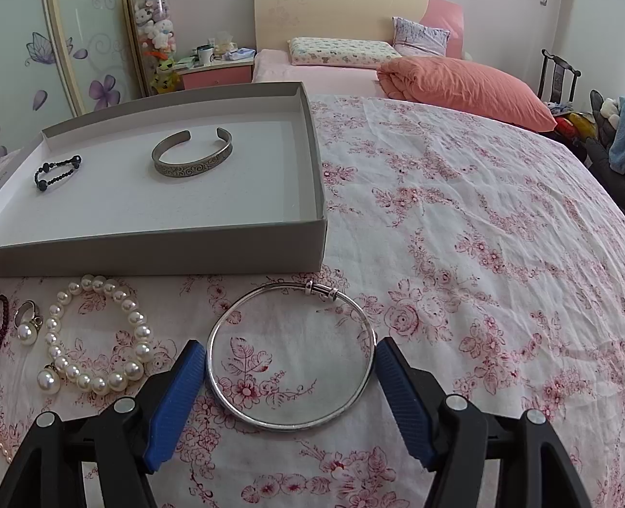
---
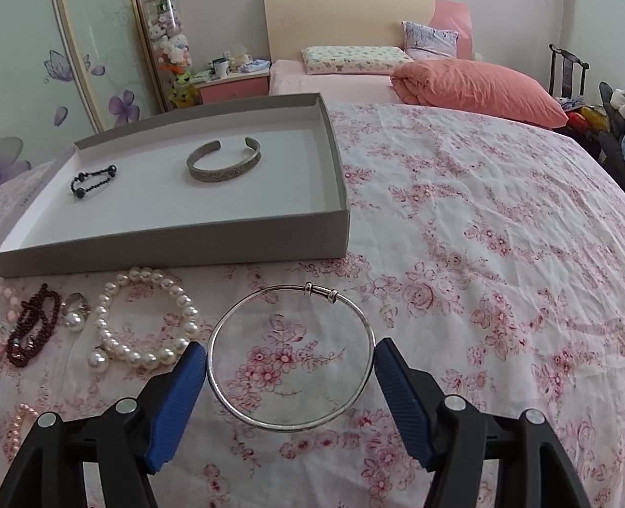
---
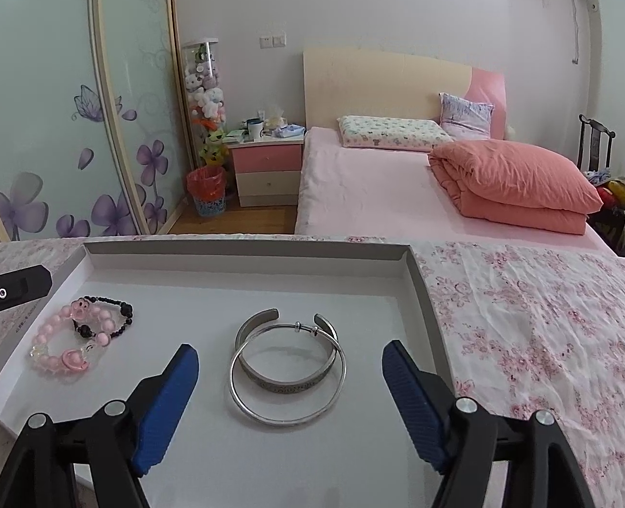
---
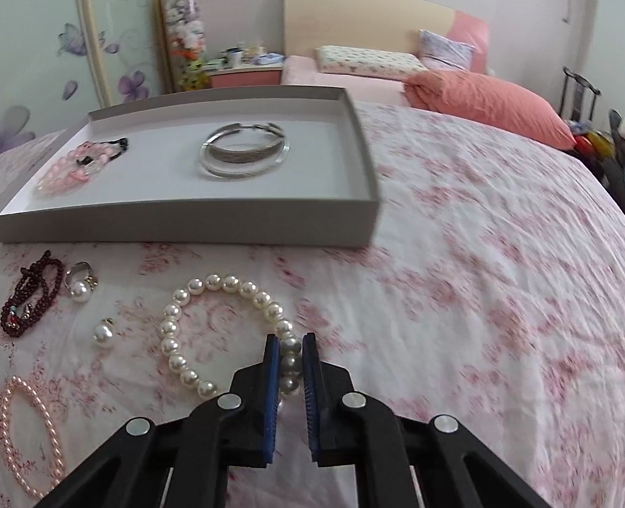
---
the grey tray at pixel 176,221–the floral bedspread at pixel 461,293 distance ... 162 millimetres.
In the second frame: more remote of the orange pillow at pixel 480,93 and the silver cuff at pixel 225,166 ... The orange pillow.
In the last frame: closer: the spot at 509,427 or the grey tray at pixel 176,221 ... The spot at 509,427.
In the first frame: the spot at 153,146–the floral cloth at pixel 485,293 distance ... 282 millimetres.
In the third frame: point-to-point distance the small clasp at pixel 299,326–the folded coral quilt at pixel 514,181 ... 1007 millimetres.
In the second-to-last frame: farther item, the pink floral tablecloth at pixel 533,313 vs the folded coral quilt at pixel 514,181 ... The folded coral quilt.
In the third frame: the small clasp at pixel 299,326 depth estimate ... 192 millimetres.
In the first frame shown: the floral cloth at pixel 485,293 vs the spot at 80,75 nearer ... The floral cloth at pixel 485,293.
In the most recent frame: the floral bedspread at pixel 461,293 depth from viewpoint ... 151 millimetres.
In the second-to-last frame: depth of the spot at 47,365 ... 156 millimetres.
